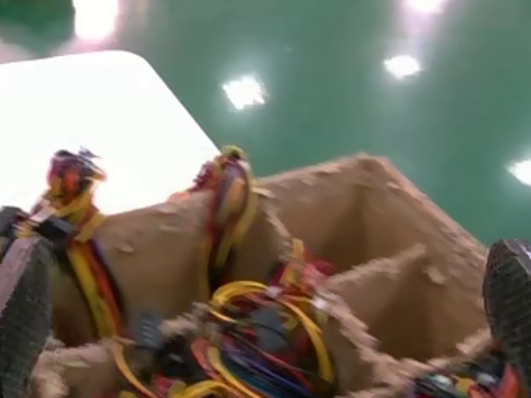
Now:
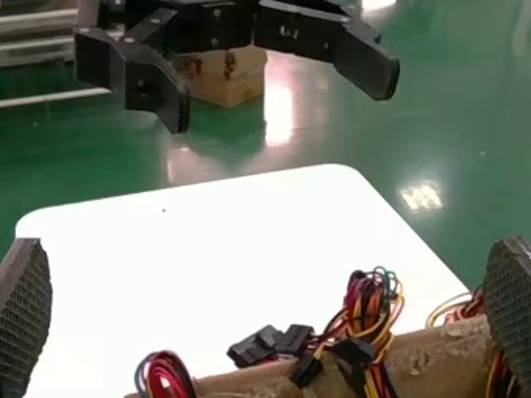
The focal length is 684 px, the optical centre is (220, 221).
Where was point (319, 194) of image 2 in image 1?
[99, 80]
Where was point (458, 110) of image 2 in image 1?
[270, 4]
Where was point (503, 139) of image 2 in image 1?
[310, 36]
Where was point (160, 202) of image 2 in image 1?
out of view
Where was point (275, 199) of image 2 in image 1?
[59, 86]
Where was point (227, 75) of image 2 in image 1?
out of view
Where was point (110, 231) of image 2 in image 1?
out of view
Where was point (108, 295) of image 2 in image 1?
out of view
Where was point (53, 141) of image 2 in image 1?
out of view
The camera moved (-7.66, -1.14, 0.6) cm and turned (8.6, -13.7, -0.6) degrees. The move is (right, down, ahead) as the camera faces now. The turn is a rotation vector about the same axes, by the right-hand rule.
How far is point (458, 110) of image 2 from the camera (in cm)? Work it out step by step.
Match in image 1: (270, 4)
Lens distortion: small
Corrected for the turn = (270, 4) rotated by (-8.6, 13.7, 0.6) degrees = (438, 107)
Shift in x = 438 - 458 = -20 px
Pixels from centre = 438 - 220 = 218 px
Depth = (focal length * move right - pixels from centre * move ahead) / shift = (684 * (-7.66) - 218 * 0.6) / (-20) = (-5239.44 - 130.8) / (-20) = -5370.24 / (-20) = 268.5 cm
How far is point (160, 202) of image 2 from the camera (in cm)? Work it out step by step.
Match in image 1: out of view, so can't triangulate
Estimated depth ≈ 109.4 cm
